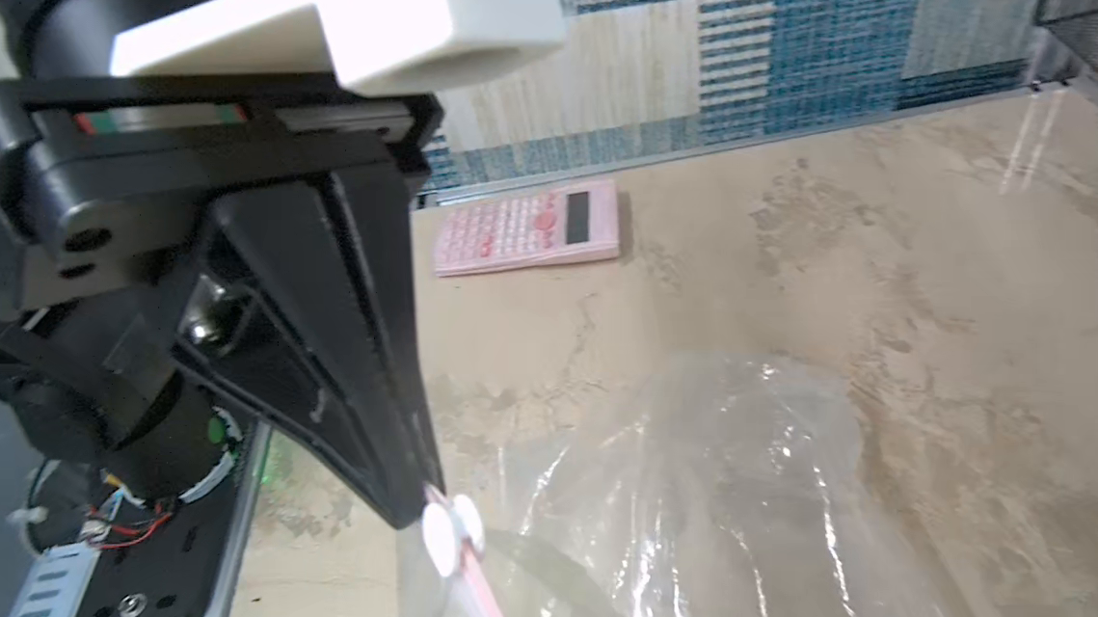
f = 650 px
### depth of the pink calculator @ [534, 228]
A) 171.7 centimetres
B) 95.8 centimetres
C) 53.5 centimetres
C)

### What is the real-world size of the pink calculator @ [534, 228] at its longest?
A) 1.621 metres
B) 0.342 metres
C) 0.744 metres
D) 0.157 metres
D)

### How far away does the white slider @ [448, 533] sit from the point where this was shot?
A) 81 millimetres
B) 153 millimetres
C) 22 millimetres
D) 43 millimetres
B)

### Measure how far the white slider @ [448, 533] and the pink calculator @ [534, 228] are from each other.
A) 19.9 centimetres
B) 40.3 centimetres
B)

